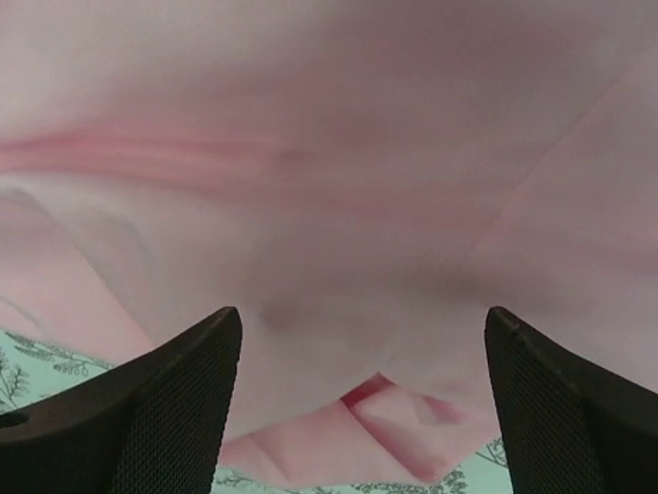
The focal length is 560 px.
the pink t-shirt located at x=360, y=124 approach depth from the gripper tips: 5.7 cm
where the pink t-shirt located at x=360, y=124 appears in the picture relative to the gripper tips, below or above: above
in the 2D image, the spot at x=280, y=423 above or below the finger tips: below
